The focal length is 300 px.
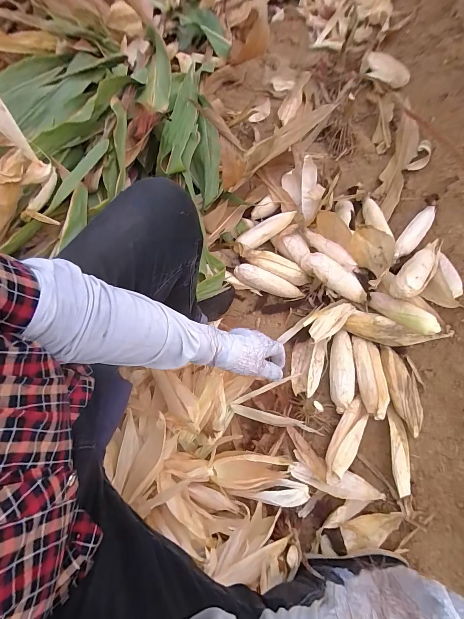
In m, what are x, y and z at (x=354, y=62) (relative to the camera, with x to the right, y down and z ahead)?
(0.466, -0.937, 1.188)

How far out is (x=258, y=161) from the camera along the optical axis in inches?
36.44

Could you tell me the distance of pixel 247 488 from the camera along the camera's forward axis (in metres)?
0.67

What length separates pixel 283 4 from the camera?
145.7 cm

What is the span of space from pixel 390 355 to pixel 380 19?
149.5 cm

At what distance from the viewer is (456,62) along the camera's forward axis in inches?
42.66

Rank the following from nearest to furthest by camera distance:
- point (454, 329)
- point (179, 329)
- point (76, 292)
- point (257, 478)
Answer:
point (76, 292), point (179, 329), point (257, 478), point (454, 329)

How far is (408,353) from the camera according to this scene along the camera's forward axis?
31.92 inches

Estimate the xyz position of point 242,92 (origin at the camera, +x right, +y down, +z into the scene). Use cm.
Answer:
(4.0, -80.9, 115.1)

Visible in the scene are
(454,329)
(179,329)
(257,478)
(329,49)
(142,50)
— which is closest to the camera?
(179,329)

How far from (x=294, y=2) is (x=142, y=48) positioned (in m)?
0.98

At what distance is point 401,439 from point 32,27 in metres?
1.63

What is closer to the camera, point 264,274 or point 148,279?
point 148,279

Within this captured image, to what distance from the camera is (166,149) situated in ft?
2.94

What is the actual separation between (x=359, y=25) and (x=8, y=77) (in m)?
1.42

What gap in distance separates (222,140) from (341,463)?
2.704ft

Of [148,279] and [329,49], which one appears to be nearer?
[148,279]

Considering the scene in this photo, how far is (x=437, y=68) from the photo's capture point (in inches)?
44.30

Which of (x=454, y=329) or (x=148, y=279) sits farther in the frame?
(x=454, y=329)

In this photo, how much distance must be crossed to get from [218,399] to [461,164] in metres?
0.98

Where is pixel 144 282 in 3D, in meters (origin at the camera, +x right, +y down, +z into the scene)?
(-0.126, -0.038, 0.435)

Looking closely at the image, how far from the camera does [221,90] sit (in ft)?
3.78

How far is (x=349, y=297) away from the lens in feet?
2.79
